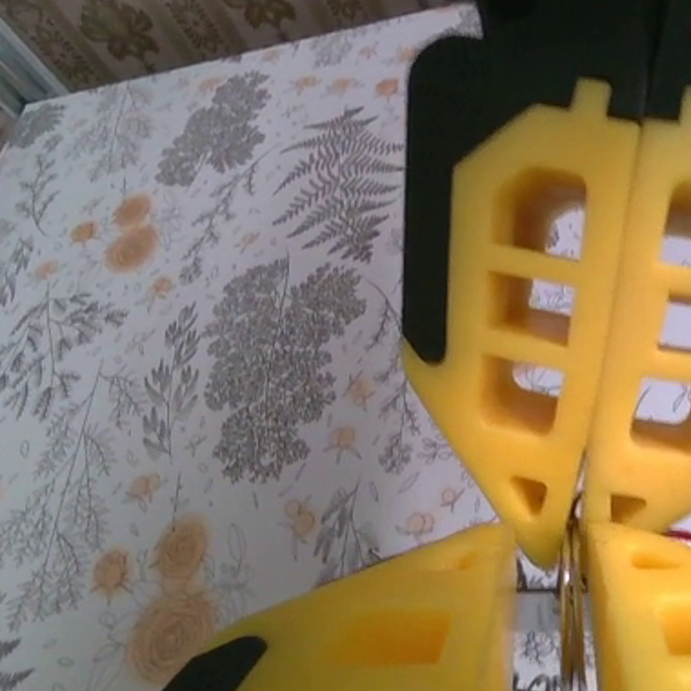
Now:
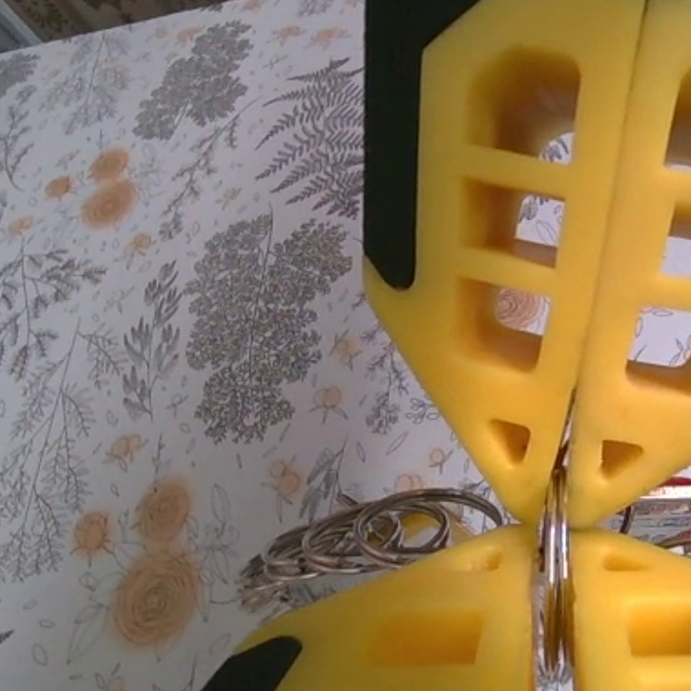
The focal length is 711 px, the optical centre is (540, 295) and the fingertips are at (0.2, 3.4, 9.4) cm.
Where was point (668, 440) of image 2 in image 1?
[667, 494]
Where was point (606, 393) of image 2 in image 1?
[613, 453]
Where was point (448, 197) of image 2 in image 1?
[475, 288]
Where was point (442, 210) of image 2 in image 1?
[470, 299]
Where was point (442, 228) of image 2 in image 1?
[470, 313]
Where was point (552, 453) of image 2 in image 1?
[566, 506]
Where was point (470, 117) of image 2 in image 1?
[493, 221]
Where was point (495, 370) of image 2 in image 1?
[516, 433]
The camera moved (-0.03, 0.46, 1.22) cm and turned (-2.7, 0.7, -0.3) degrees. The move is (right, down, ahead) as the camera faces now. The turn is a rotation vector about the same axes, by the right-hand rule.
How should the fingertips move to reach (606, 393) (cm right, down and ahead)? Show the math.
In image 1: (613, 453)
Lens distortion: small
With the camera's turn undone = (613, 453) rotated by (2.7, -0.7, 0.3) degrees = (603, 418)
Parallax in y = 418 - 393 = 25 px
Pixels from centre = 418 - 295 = 123 px
Depth = (focal length · move down - pixels from centre · move ahead) / parallax = (711 · 0.46 - 123 · 1.22) / 25 = (327.06 - 150.06) / 25 = 177 / 25 = 7.1 cm
Right of the camera = (x - centre x) · depth / focal length = (606 - 540) · 7.1 / 711 = 0.7 cm
Down from the camera = (y - centre y) · depth / focal length = (393 - 295) · 7.1 / 711 = 1.0 cm
From the fingertips = (right, down, depth) - fingertips = (0.7, 1.0, 7.1) - (0.2, 3.4, 9.4) = (0.5, -2.4, -2.3) cm
Would the fingertips close on that exact spot? no
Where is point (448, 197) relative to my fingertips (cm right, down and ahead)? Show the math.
In image 1: (475, 288)
Lens distortion: small
With the camera's turn undone = (475, 288) rotated by (2.7, -0.7, 0.3) degrees = (466, 254)
Parallax in y = 254 - 197 = 57 px
Pixels from centre = 254 - 295 = -41 px
Depth = (focal length · move down - pixels from centre · move ahead) / parallax = (711 · 0.46 - (-41) · 1.22) / 57 = (327.06 - (-50.02)) / 57 = 377.08 / 57 = 6.6 cm
Right of the camera = (x - centre x) · depth / focal length = (448 - 540) · 6.6 / 711 = -0.9 cm
Down from the camera = (y - centre y) · depth / focal length = (197 - 295) · 6.6 / 711 = -0.9 cm
From the fingertips = (right, down, depth) - fingertips = (-0.9, -0.9, 6.6) - (0.2, 3.4, 9.4) = (-1.1, -4.3, -2.8) cm
Would the fingertips close on that exact spot? no
